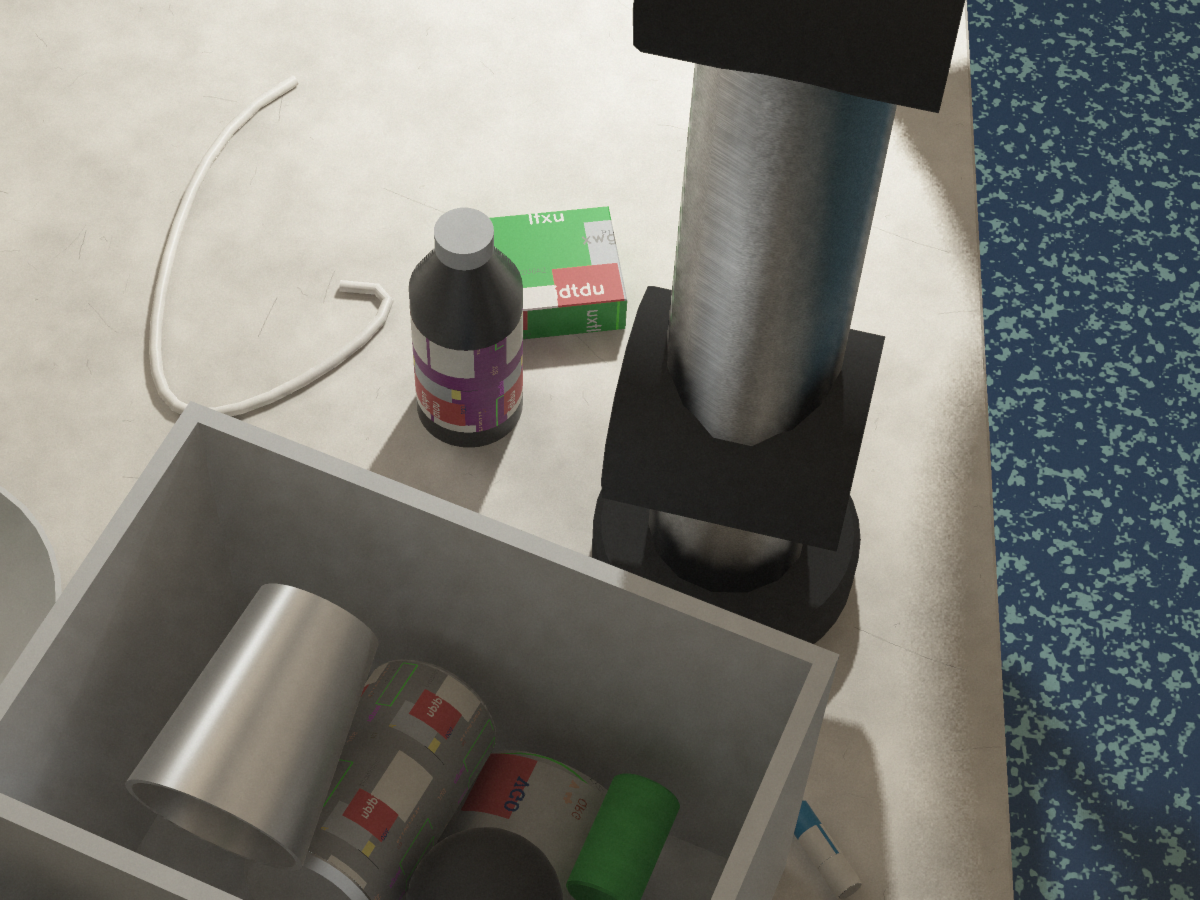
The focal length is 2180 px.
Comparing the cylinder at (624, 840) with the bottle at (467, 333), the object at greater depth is the bottle.
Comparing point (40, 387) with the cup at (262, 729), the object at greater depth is point (40, 387).
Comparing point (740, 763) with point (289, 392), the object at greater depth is point (289, 392).
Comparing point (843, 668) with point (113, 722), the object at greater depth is point (843, 668).
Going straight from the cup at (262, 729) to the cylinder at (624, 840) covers 18 centimetres.
